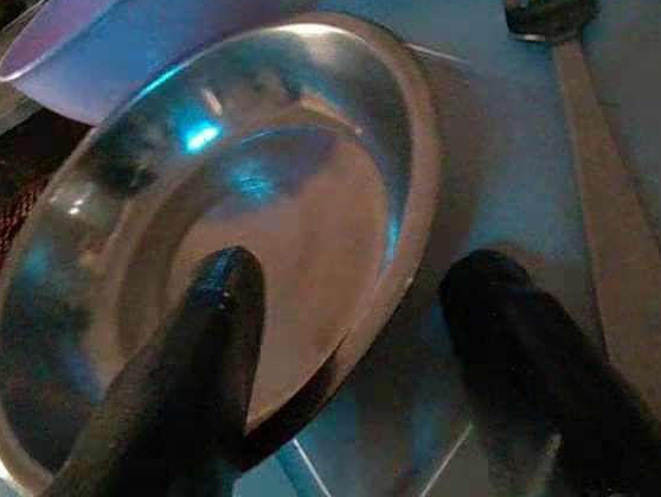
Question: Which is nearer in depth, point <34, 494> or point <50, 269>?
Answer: point <34, 494>

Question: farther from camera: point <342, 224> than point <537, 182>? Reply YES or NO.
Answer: YES

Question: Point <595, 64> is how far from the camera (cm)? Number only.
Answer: 12.2

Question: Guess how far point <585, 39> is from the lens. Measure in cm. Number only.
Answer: 12.8

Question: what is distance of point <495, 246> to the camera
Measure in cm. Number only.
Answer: 12.1

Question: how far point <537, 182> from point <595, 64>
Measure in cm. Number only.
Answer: 3.8

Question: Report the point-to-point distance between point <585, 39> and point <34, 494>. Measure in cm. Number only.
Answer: 17.7

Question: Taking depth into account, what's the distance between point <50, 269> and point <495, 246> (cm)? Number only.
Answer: 15.5

